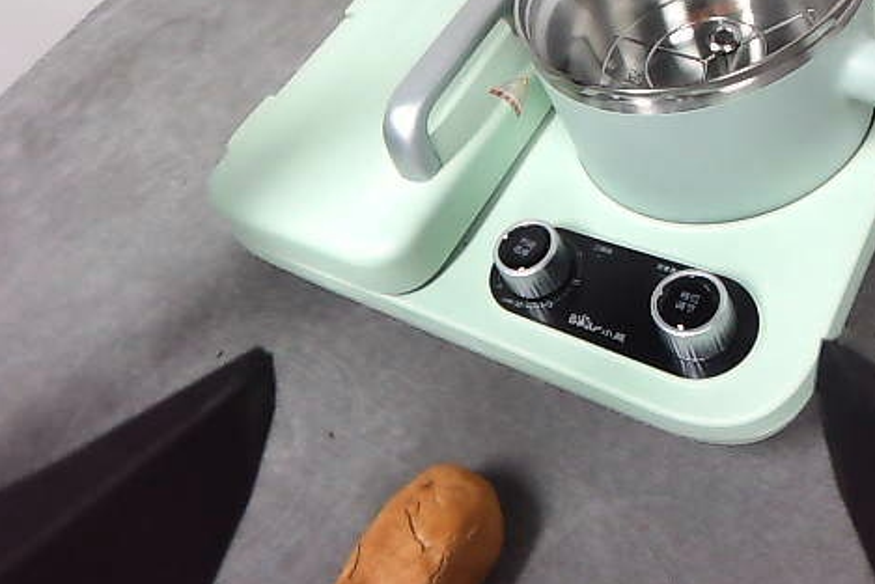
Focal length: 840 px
| the small steamer at pixel (x=717, y=146) side-to-side offset relative to the gripper | 7.1 cm right |
| in-plane offset from the tool axis to the orange-brown potato at pixel (x=415, y=547) | 5.4 cm left, 19.9 cm down |
| the flat green griddle at pixel (x=334, y=165) distance (gripper tips) | 35.2 cm |
| gripper advance to level with the small steamer at pixel (x=717, y=146) | 22.4 cm |
